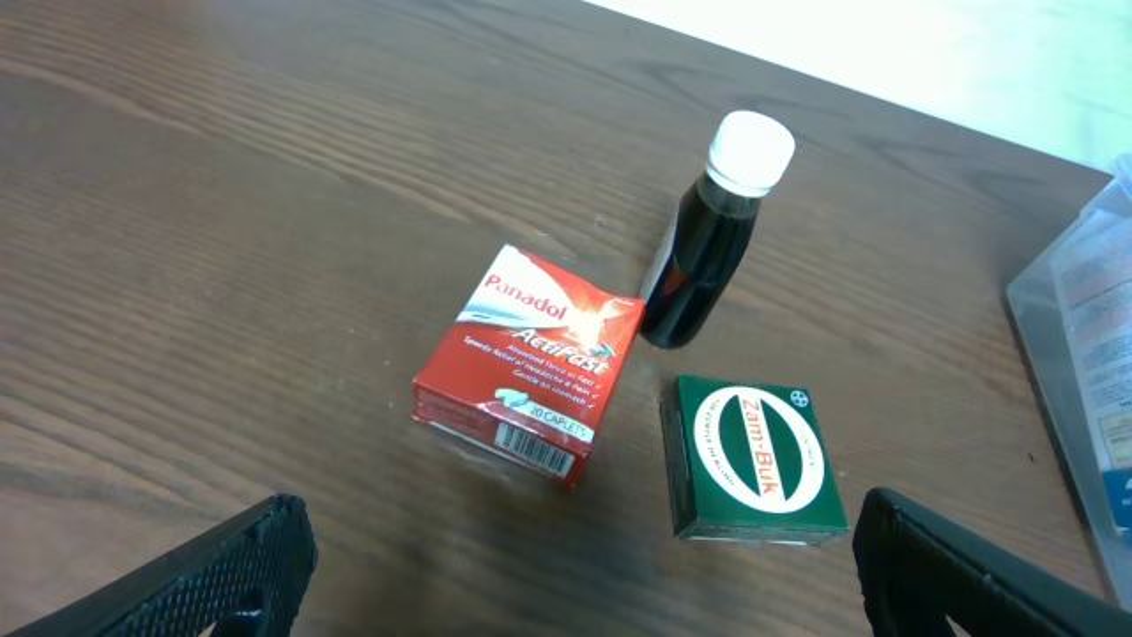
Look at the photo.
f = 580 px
Q1. Tell me the width of the white cap in the real world.
A1. 30 millimeters

